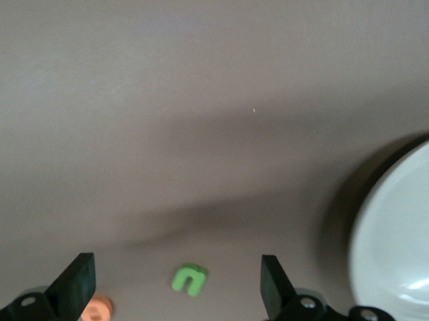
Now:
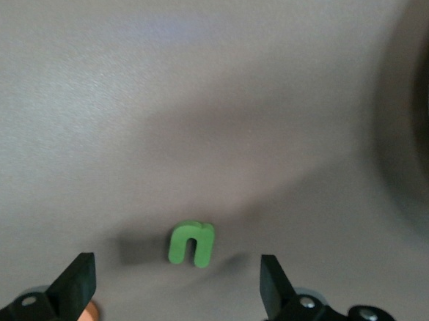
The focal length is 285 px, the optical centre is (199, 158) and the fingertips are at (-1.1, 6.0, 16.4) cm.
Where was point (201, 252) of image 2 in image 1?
[195, 287]
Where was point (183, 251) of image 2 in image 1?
[182, 283]
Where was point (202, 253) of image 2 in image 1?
[195, 287]
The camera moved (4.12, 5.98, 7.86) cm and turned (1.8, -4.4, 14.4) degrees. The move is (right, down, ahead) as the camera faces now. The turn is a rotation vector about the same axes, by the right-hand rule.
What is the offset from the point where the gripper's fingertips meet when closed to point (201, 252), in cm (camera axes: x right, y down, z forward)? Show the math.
In image 1: (195, 287)
Lens distortion: small
Without the rotation = (195, 287) rotated by (-1.8, 4.4, -14.4) degrees = (251, 293)
Disparity in x = 251 - 201 = 50 px
Pixels from centre = 251 - 199 = 52 px
Depth = (focal length · move right - pixels from centre · move ahead) / disparity = (285 · 4.12 - 52 · 7.86) / 50 = (1174.2 - 408.72) / 50 = 765.48 / 50 = 15.3 cm
Right of the camera = (x - centre x) · depth / focal length = (201 - 199) · 15.3 / 285 = 0.1 cm
Down from the camera = (y - centre y) · depth / focal length = (252 - 158) · 15.3 / 285 = 5.0 cm
From the fingertips = (right, down, depth) - fingertips = (0.1, 5.0, 15.3) - (-1.1, 6.0, 16.4) = (1.2, -1.0, -1.1) cm
Would closing now pinch that exact spot? maybe
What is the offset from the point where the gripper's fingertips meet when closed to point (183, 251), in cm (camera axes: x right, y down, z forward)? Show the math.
In image 1: (182, 283)
Lens distortion: small
Without the rotation = (182, 283) rotated by (-1.8, 4.4, -14.4) degrees = (237, 292)
Disparity in x = 237 - 183 = 54 px
Pixels from centre = 237 - 199 = 38 px
Depth = (focal length · move right - pixels from centre · move ahead) / disparity = (285 · 4.12 - 38 · 7.86) / 54 = (1174.2 - 298.68) / 54 = 875.52 / 54 = 16.2 cm
Right of the camera = (x - centre x) · depth / focal length = (183 - 199) · 16.2 / 285 = -0.9 cm
Down from the camera = (y - centre y) · depth / focal length = (251 - 158) · 16.2 / 285 = 5.3 cm
From the fingertips = (right, down, depth) - fingertips = (-0.9, 5.3, 16.2) - (-1.1, 6.0, 16.4) = (0.2, -0.7, -0.2) cm
Would closing now pinch that exact spot? yes
